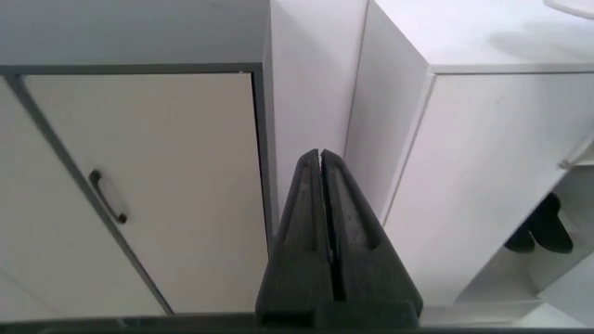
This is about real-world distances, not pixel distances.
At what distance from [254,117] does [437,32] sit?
0.23 metres

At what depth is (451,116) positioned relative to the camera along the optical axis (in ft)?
1.05

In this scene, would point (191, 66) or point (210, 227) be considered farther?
point (210, 227)

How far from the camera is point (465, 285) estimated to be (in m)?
0.60

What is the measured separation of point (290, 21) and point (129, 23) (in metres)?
0.24

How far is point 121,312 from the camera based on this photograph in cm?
61.1

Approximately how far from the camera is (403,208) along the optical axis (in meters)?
0.42

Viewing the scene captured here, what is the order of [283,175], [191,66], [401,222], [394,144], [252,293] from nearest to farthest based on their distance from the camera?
[191,66] → [394,144] → [401,222] → [252,293] → [283,175]

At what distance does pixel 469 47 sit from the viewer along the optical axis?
309mm

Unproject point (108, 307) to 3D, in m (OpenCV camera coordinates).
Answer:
(-0.373, 0.271, 0.593)

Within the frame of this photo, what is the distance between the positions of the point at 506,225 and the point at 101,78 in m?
0.57

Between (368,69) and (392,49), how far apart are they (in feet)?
0.32

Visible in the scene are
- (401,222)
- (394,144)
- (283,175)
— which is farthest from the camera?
(283,175)

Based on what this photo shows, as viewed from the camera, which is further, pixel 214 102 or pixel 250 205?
pixel 250 205

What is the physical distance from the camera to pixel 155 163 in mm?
346

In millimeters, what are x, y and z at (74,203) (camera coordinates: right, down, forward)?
(-284, 42, 384)

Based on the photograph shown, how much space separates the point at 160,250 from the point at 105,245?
78 mm

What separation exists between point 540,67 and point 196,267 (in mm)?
527

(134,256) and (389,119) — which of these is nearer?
(389,119)

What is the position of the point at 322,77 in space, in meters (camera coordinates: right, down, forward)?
(0.047, -0.169, 0.549)

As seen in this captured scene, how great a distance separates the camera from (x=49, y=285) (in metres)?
0.52

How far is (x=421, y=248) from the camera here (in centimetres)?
49.6

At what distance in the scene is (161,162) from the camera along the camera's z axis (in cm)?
34.5
